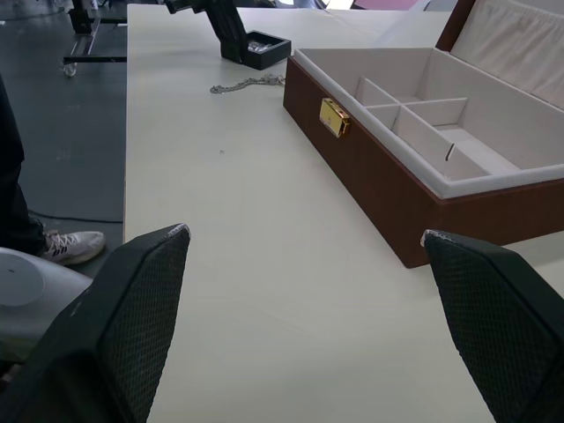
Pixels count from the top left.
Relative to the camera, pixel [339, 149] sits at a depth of two hundred fifty-six millimetres.
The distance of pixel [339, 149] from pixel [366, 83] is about one hundred twenty-nine millimetres.
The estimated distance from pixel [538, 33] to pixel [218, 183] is three hundred two millimetres.
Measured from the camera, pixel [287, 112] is three hundred forty-three millimetres away.
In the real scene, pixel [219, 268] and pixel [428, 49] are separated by three hundred twenty-eight millimetres, point to point.
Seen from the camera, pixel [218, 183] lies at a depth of two hundred forty-seven millimetres.
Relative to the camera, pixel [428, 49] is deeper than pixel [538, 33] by seventy-one millimetres.
